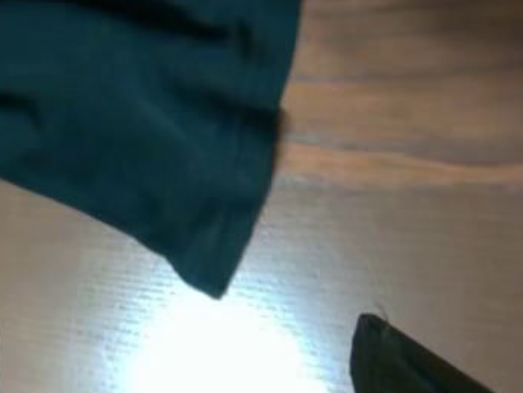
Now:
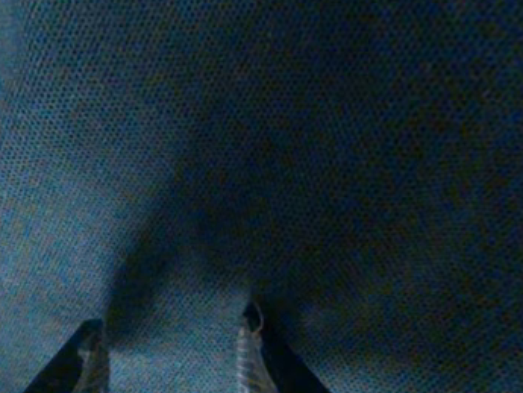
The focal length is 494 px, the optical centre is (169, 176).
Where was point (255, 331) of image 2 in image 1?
on the gripper
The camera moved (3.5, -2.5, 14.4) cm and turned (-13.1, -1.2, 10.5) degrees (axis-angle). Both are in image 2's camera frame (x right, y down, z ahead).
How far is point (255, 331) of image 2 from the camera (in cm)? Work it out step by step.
In image 1: it moves with the camera, so can't triangulate
Depth by eye ~ 8.5 cm
